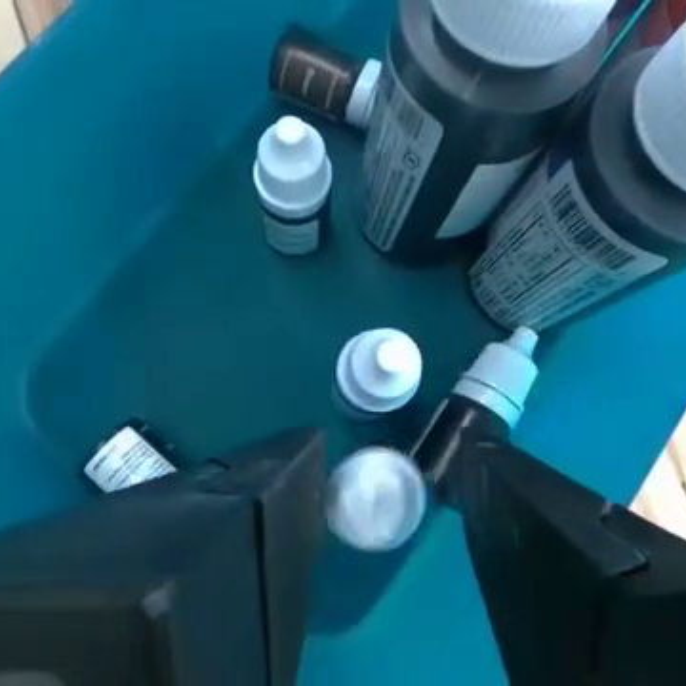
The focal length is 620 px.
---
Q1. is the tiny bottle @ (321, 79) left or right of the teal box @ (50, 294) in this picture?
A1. Right

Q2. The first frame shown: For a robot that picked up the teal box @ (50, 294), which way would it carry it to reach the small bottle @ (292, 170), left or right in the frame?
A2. Right

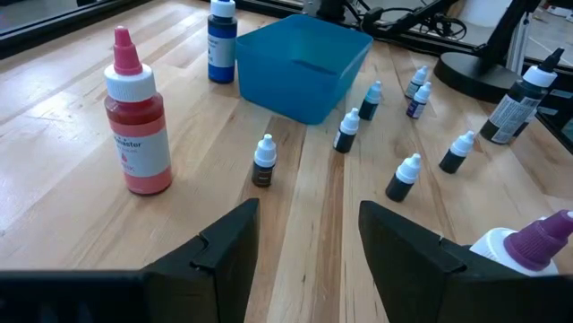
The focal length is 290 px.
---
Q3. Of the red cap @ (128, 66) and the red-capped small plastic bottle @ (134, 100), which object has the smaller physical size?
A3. The red cap

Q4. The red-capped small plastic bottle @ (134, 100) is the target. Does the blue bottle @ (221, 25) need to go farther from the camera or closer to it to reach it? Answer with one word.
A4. Closer

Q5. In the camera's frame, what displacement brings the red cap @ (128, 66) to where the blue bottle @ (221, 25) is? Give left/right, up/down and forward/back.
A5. 1.6 cm right / 10.1 cm up / 16.3 cm forward

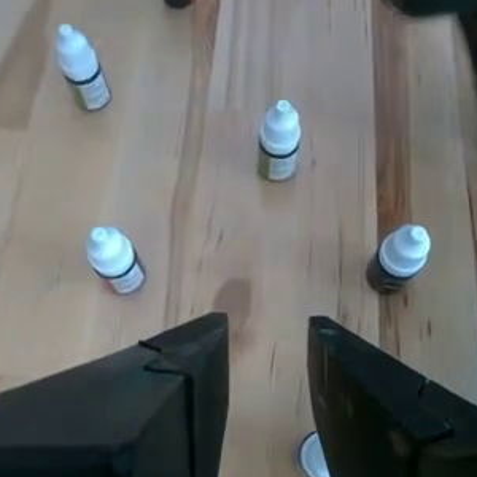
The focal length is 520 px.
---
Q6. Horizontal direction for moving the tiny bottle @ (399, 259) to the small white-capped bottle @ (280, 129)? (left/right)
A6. Left

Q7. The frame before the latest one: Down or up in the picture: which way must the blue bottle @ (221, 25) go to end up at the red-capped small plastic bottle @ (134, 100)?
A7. Down

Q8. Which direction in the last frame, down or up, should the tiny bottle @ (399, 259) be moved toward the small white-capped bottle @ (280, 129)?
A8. Up

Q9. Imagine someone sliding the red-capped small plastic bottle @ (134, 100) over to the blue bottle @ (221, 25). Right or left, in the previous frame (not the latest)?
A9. Right

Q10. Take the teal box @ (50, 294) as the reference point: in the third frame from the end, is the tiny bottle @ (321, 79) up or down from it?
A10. Up

